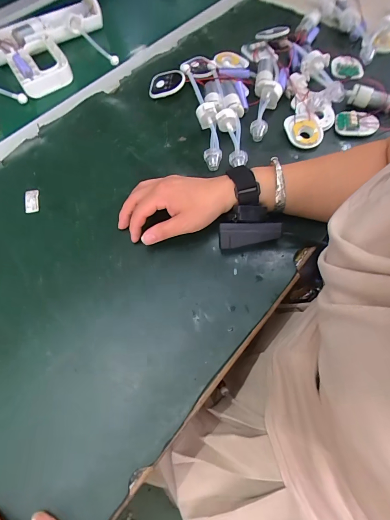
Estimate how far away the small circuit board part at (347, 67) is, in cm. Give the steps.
Endpoints: (330, 67), (363, 67)
True size ≈ 5.6 cm
Size in the image = 363 − 330 = 33 px
Focal length ≈ 310 px
Distance = focal length × true size ÷ size in the image = 310 × 5.6 ÷ 33 = 52.6 cm
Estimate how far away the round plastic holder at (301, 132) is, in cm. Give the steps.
Endpoints: (285, 131), (323, 131)
True size ≈ 5.6 cm
Size in the image = 323 − 285 = 38 px
Distance = focal length × true size ÷ size in the image = 310 × 5.6 ÷ 38 = 45.7 cm
